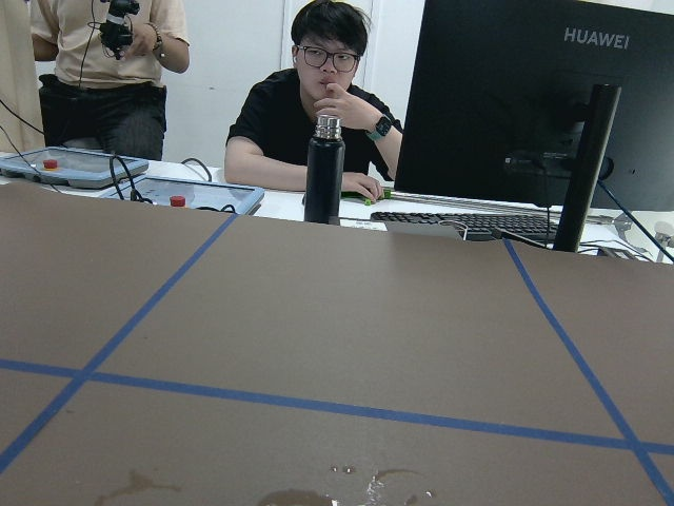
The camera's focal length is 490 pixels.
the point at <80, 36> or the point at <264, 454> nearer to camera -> the point at <264, 454>
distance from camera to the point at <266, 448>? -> 30.8 cm
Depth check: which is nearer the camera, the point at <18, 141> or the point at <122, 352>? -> the point at <122, 352>
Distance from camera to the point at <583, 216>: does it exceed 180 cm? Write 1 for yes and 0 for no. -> 0
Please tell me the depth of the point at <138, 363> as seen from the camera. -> 37.7 cm
